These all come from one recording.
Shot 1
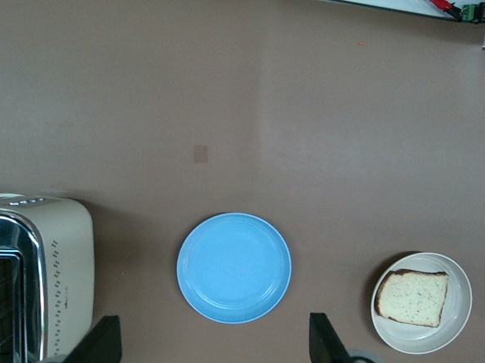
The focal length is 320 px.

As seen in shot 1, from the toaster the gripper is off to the right.
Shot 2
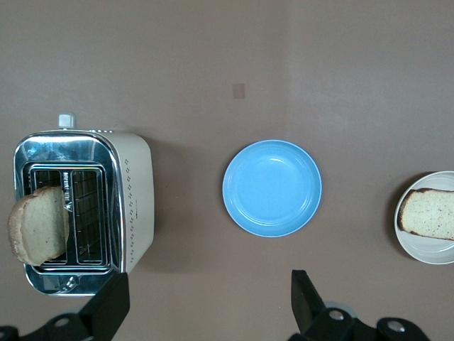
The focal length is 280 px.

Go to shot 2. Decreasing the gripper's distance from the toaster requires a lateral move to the left.
